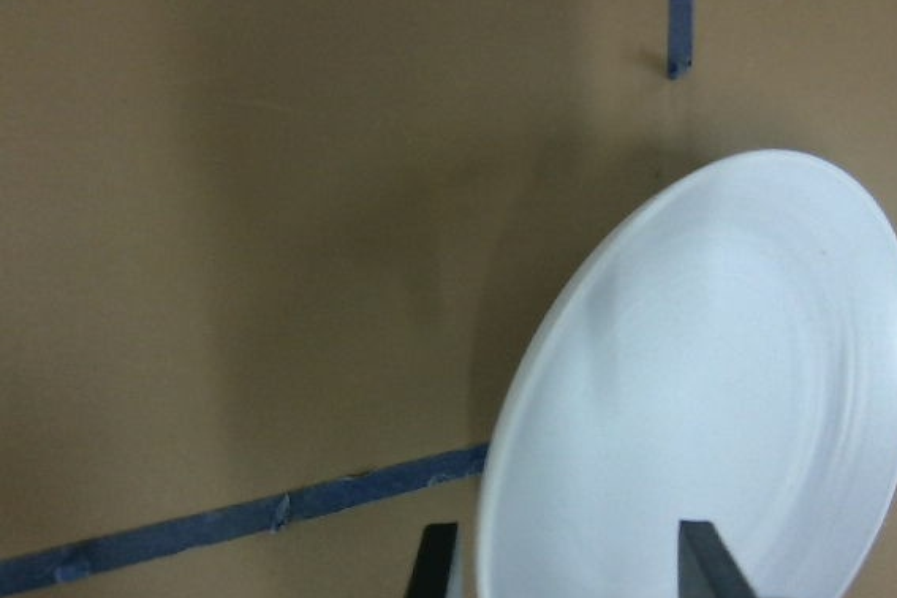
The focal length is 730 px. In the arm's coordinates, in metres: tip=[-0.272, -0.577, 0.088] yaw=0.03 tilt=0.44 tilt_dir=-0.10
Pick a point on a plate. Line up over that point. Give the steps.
Plate: at (719, 370)
Spot straight below the gripper: (438, 440)
Error right in the picture ≈ 0.111 m
Error up in the picture ≈ 0.010 m
Picture right, in the arm's axes = (cos(yaw), sin(yaw)) = (cos(0.03), sin(0.03)) = (1.000, 0.030)
Picture up, in the arm's axes = (-sin(yaw), cos(yaw)) = (-0.030, 1.000)
Move = error right × picture right + error up × picture up = 0.111 × (1.000, 0.030) + 0.010 × (-0.030, 1.000) = (0.111, 0.013) m
New position = tip + move = (-0.272, -0.577) + (0.111, 0.013) = (-0.161, -0.564) m
Length of the move = √(0.111² + 0.013²) = 0.112 m
Lined up before the move (within 0.02 m)? 0.112 ≥ 0.02, so no
